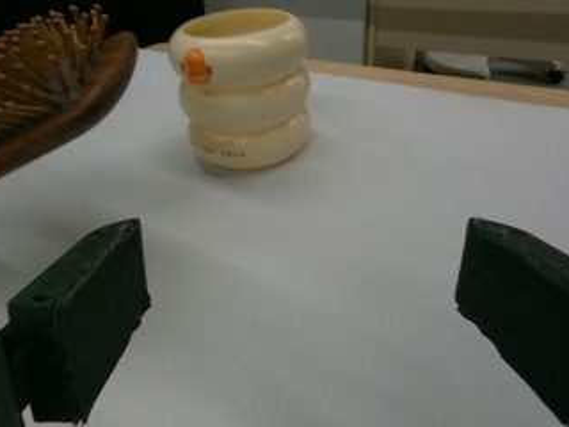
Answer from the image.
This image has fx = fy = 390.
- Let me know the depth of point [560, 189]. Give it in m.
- Estimated at 0.259 m.
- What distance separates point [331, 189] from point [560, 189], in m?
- Roughly 0.148 m in a straight line.
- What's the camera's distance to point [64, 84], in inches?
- Roughly 6.0 in.
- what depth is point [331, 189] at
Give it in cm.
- Approximately 27.7 cm.
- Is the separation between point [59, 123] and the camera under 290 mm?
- Yes
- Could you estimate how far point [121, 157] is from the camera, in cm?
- Depth: 33.6 cm.
